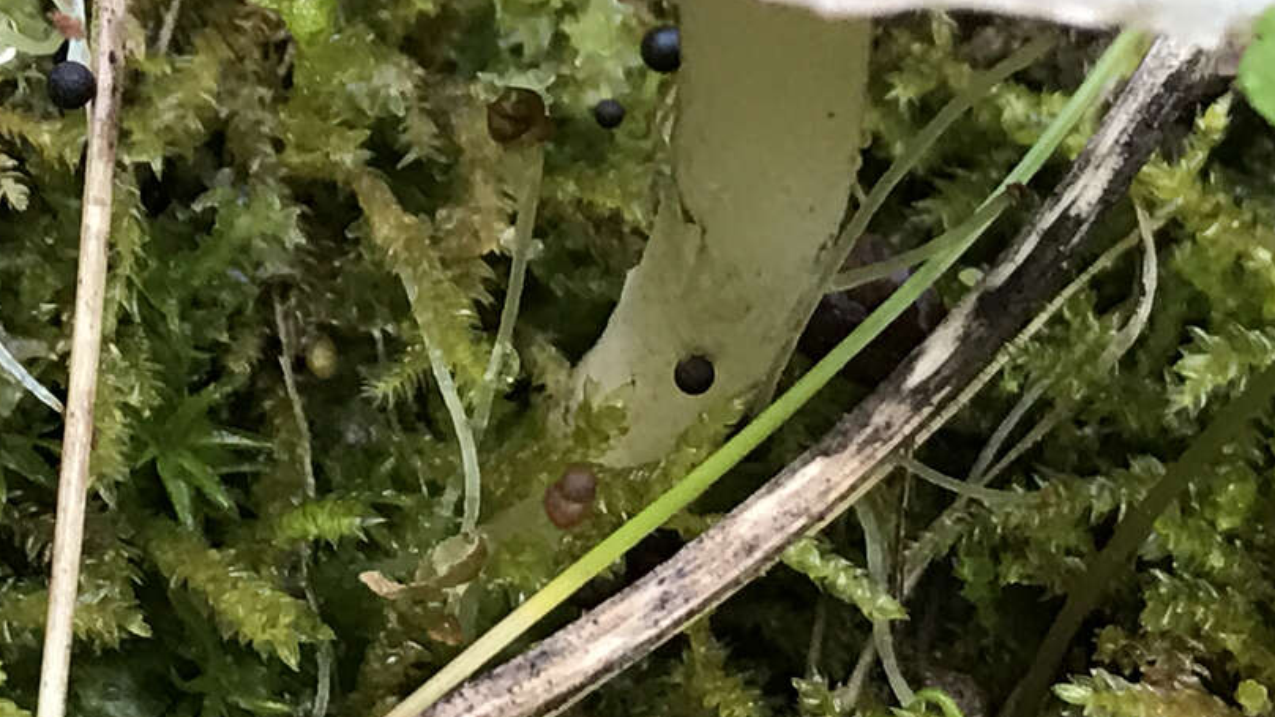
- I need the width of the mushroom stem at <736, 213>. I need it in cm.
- Around 0.4 cm.
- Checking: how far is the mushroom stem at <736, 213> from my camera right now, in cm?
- Around 6.6 cm.
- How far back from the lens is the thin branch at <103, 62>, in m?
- Around 0.069 m.
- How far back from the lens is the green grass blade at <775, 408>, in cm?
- Around 6.1 cm.
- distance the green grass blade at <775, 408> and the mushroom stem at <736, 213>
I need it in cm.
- Around 0.7 cm.
